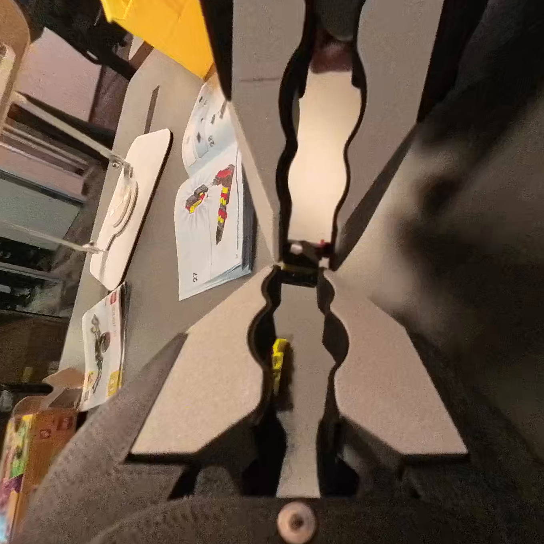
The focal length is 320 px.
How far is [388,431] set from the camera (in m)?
0.063

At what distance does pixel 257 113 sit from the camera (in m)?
0.126

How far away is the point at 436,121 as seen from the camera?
6.64 inches

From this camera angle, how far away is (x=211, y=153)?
0.338m

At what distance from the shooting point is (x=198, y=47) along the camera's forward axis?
0.396 metres

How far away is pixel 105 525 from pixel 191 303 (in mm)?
250

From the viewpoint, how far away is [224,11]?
121 millimetres

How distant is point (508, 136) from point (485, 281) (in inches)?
2.62

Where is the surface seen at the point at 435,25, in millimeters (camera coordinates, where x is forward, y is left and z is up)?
(106, -53, 77)

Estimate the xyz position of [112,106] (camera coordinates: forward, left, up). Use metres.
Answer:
(4.100, 1.778, 1.847)

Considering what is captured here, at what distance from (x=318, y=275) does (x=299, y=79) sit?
77mm

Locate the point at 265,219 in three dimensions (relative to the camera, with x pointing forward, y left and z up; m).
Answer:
(0.142, 0.002, 0.021)

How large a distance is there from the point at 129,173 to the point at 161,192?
0.129 metres

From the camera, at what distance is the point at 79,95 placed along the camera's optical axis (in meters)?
4.671

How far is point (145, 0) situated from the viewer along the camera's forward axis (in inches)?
13.83

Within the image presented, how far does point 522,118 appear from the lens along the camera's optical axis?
138mm

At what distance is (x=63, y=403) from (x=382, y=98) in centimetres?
45.8

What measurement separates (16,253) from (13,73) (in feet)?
16.696
